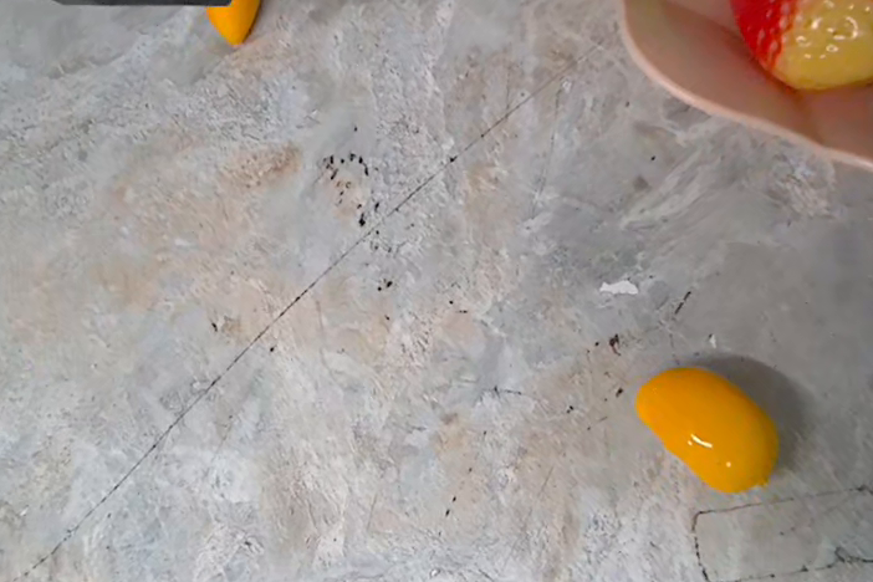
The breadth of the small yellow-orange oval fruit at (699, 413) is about twenty-three millimetres.
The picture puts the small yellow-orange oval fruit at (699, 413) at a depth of two hundred twenty-seven millimetres.
